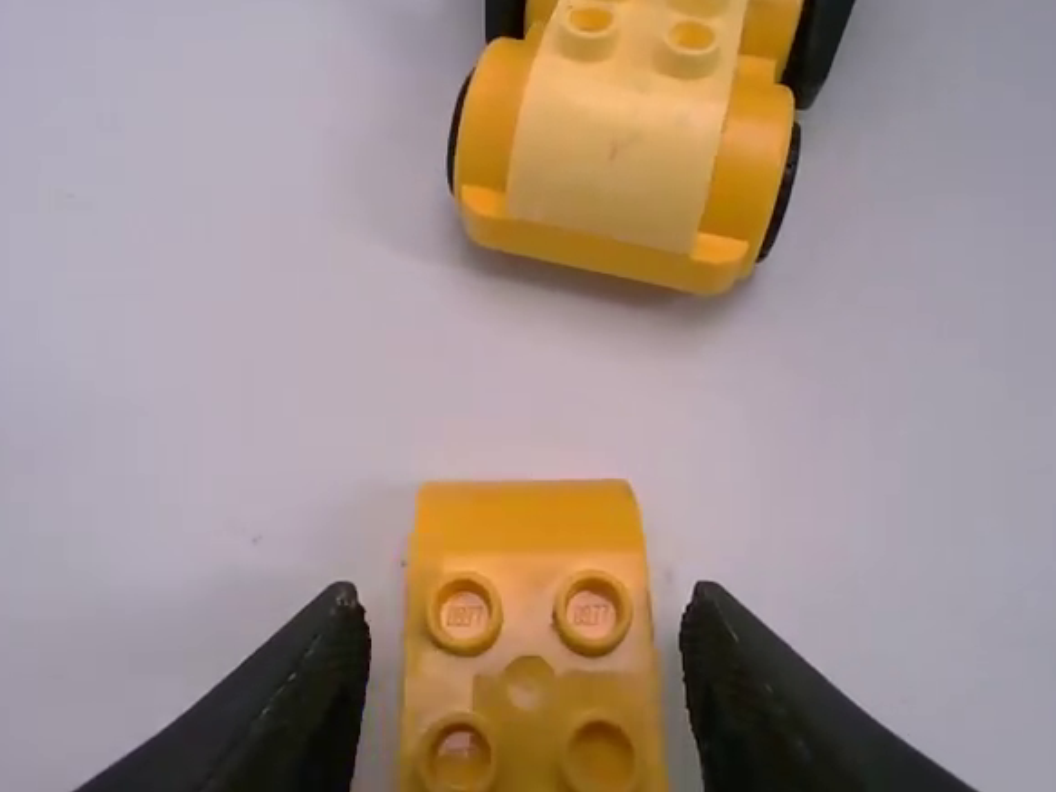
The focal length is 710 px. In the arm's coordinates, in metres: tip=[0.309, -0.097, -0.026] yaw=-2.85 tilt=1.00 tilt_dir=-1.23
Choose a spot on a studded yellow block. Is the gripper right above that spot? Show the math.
Studded yellow block: at (531, 666)
Where the gripper would land: (520, 622)
Gap right in the image ≈ 0.002 m
Gap up in the image ≈ -0.006 m
Image right, in the arm's axes = (cos(yaw), sin(yaw)) = (cos(-2.85), sin(-2.85)) = (-0.958, -0.287)
Image up, in the arm's axes = (-sin(yaw), cos(yaw)) = (0.287, -0.958)
Move = gap right × image right + gap up × image up = 0.002 × (-0.958, -0.287) + (-0.006) × (0.287, -0.958) = (-0.004, 0.005) m
Goal = tip + move = (0.309, -0.097) + (-0.004, 0.005) = (0.305, -0.092) m
Length of the move = √((-0.004)² + 0.005²) = 0.006 m
Lined up (within 0.02 m)? 0.006 < 0.02, so yes
